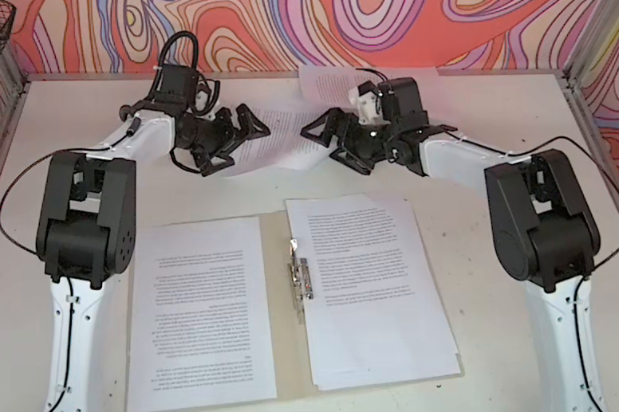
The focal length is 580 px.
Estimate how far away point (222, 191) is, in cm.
107.2
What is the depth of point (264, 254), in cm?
96.1
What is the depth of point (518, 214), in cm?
62.5
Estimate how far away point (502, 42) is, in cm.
124.2
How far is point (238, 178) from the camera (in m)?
1.060
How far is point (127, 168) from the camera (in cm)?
63.6
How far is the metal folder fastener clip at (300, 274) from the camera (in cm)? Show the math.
Edge pixels: (295, 237), (304, 312)
True size ≈ 11.4 cm
Apparent size = √((304 − 295)² + (312 − 237)²) = 76 px
Distance from the camera = focal length × true size ÷ apparent size = 580 × 11.4 ÷ 76 = 87.0 cm
